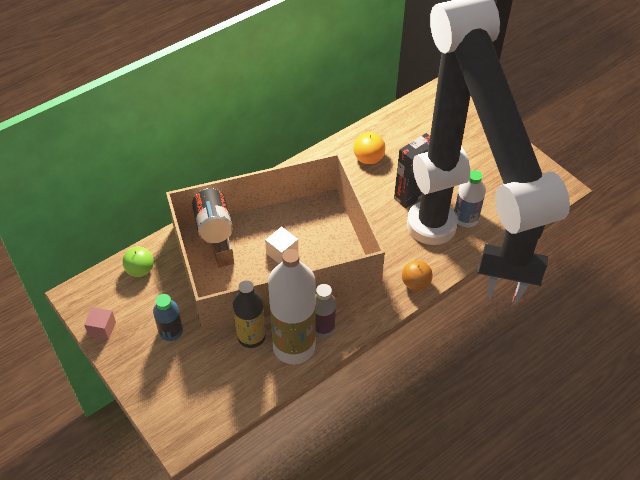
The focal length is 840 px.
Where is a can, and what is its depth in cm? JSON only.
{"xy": [212, 216], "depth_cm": 176.8}
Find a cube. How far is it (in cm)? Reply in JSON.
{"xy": [280, 244], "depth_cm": 183.9}
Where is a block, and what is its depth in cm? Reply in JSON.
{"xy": [100, 323], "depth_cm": 172.3}
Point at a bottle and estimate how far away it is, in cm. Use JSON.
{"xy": [292, 309], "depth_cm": 155.8}
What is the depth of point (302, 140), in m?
2.380
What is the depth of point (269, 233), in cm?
192.4
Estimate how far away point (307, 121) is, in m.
2.337
